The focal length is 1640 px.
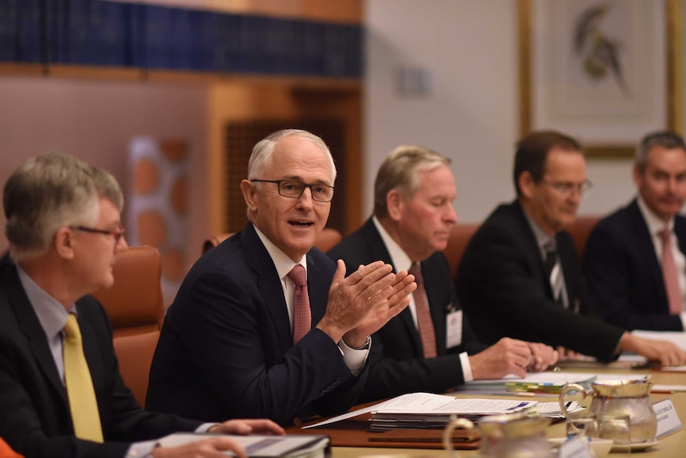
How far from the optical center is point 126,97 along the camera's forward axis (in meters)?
13.9

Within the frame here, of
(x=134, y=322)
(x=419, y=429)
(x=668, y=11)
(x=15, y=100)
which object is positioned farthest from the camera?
(x=15, y=100)

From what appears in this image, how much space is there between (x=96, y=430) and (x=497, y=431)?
3.29 feet

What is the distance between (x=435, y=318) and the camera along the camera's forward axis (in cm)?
545

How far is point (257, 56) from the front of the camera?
11.5 m

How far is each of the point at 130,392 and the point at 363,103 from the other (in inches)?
323

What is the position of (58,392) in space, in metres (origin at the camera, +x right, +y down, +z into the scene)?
(-0.57, 0.33, 3.28)

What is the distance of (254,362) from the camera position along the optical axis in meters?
3.85

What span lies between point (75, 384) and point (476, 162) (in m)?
8.11

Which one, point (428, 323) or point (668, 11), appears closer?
point (428, 323)

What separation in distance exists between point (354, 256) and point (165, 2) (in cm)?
779

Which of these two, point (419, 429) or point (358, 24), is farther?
point (358, 24)

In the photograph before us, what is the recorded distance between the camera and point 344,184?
503 inches

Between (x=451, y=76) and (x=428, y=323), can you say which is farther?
(x=451, y=76)

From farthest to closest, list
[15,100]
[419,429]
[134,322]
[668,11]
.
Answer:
[15,100]
[668,11]
[134,322]
[419,429]

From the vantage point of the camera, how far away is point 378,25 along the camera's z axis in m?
11.6

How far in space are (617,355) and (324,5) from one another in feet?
25.8

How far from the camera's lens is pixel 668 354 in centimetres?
546

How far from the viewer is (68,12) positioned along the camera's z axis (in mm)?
9785

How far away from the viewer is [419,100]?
11.5m

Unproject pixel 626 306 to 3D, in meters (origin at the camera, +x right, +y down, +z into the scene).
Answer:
(1.22, 0.33, 7.05)

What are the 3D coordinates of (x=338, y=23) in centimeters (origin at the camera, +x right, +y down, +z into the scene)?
(-3, -148, 1187)

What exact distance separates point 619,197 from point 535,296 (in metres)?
4.91
